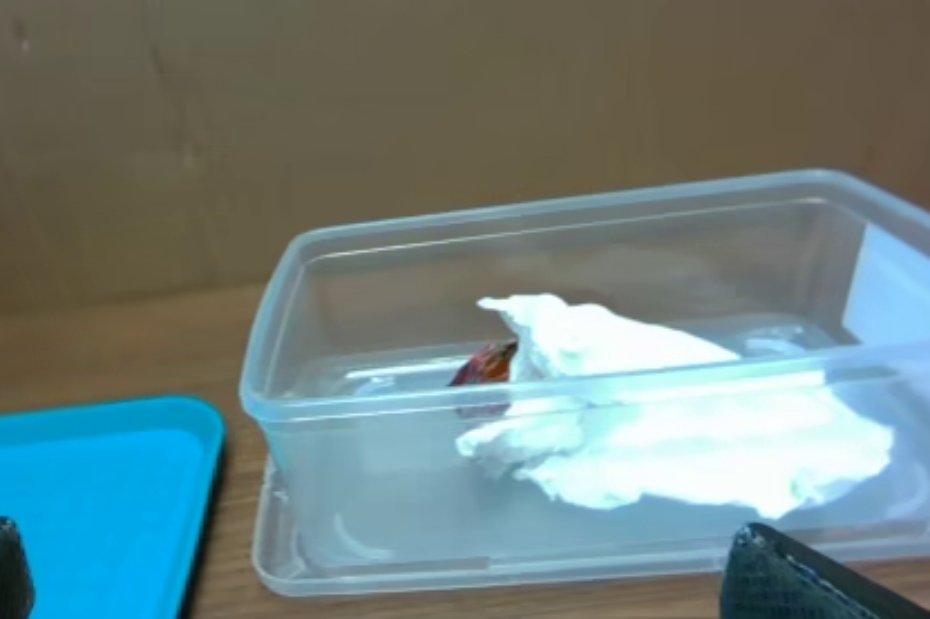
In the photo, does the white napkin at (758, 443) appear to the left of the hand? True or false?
False
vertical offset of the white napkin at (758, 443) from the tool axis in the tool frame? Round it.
Go 0.12 meters down.
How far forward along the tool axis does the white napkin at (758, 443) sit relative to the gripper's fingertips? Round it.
0.19 meters from the fingertips.
